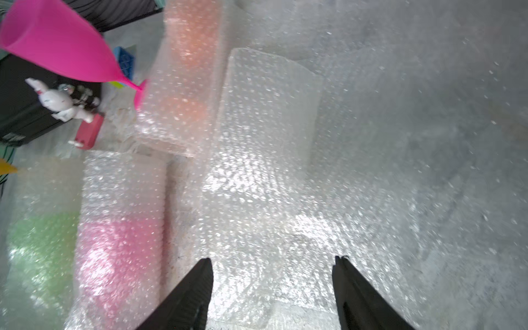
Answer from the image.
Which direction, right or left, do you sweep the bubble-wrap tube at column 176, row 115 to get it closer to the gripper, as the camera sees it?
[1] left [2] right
2
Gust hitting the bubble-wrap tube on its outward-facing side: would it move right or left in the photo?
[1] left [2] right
2
